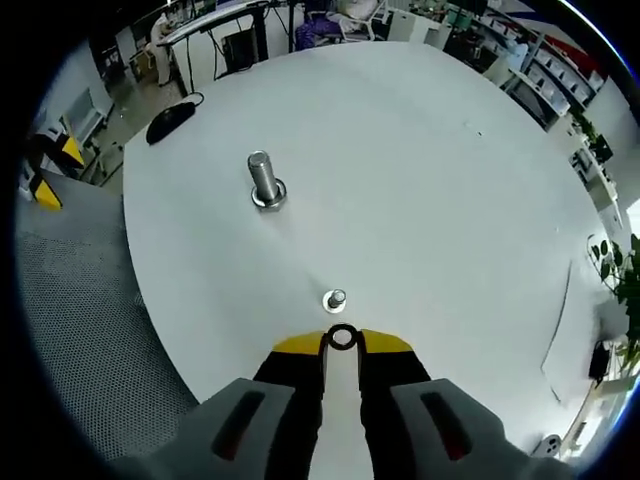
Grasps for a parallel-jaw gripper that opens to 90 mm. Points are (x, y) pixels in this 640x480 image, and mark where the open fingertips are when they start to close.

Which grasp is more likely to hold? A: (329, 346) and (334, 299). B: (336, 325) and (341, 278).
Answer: B

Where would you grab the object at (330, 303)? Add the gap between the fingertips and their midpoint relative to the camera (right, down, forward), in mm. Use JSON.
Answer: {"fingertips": [[328, 328], [342, 275]], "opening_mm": 48, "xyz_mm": [1, 54, 176]}

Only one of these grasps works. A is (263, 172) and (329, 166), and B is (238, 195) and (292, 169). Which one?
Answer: B

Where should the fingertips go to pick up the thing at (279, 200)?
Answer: [[244, 190], [286, 173]]

